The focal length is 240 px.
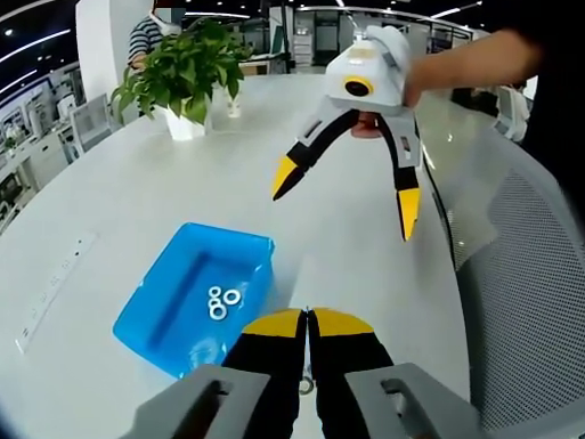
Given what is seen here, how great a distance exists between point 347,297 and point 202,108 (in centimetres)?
52.0

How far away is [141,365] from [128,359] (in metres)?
0.022

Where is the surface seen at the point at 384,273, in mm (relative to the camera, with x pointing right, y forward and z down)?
(111, 273, 67)

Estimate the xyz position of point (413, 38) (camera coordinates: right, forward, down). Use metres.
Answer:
(2.884, 4.028, -4.331)

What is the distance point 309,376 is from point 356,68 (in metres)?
0.277

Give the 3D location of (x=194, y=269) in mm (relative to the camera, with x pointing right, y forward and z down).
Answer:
(-125, 286, 65)

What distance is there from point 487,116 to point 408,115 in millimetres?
5372

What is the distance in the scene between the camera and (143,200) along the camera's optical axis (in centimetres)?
41.6

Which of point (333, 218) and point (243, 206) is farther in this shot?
point (243, 206)

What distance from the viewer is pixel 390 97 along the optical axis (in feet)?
0.599

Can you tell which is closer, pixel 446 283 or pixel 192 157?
pixel 446 283

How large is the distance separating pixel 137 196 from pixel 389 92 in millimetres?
484

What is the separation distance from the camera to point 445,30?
3519mm

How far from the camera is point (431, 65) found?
0.214 m

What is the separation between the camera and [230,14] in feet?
12.855

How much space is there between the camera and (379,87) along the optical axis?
17.5cm

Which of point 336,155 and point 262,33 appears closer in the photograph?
point 336,155

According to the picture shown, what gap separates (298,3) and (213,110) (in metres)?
5.953

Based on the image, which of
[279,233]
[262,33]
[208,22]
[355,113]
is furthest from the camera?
[262,33]

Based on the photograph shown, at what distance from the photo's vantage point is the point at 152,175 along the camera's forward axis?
488 millimetres

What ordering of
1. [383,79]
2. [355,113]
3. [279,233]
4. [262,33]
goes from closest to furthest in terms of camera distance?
[383,79]
[355,113]
[279,233]
[262,33]

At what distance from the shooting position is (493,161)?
26.6cm

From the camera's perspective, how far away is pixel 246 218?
36.3 cm
